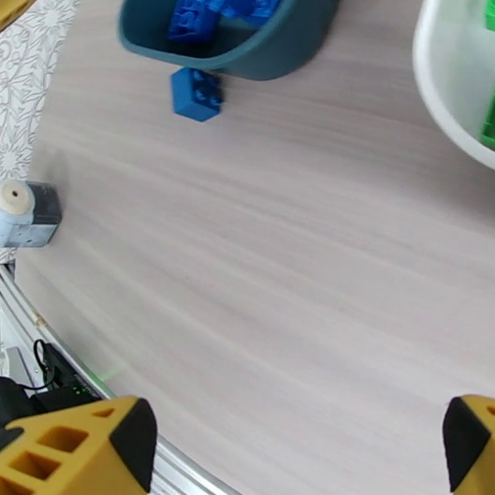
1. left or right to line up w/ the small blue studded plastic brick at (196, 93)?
Left.
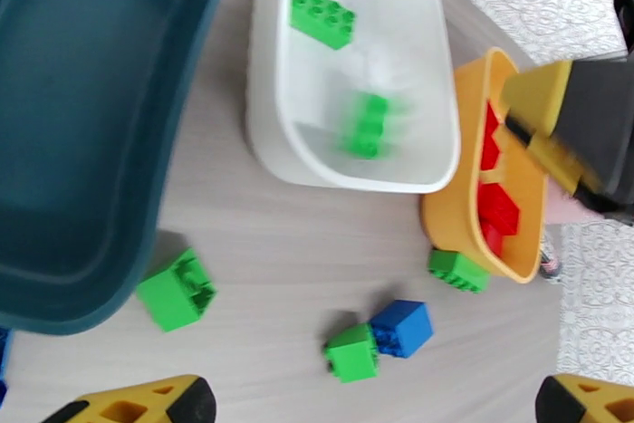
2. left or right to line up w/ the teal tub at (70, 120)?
Left.
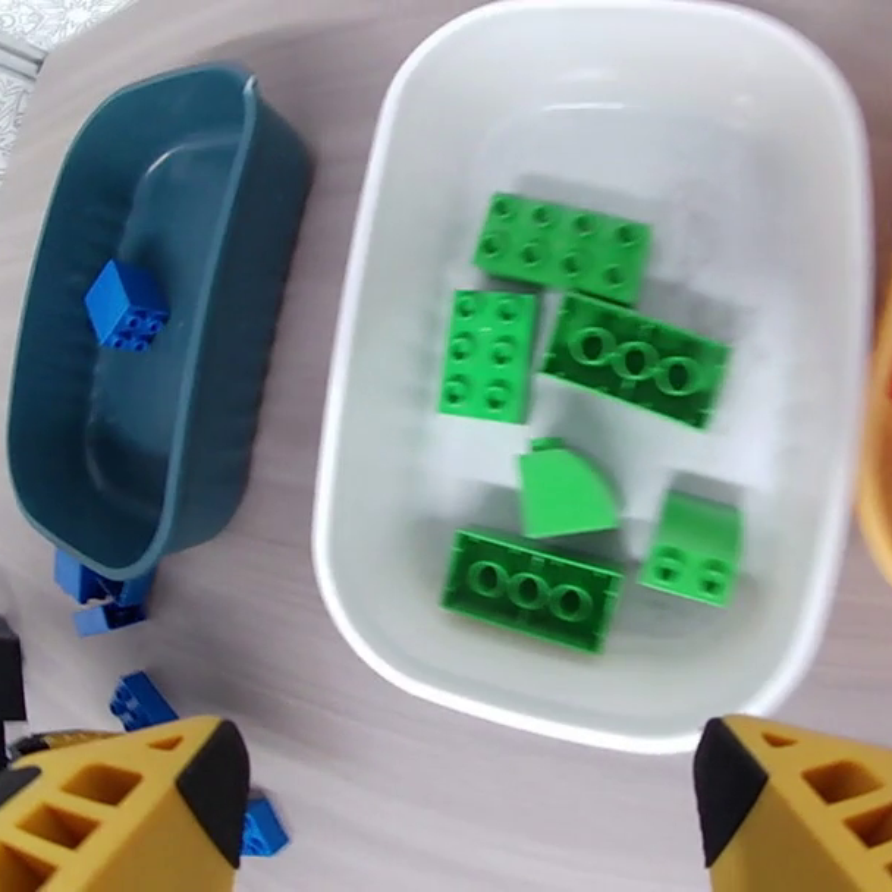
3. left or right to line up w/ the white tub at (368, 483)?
Left.
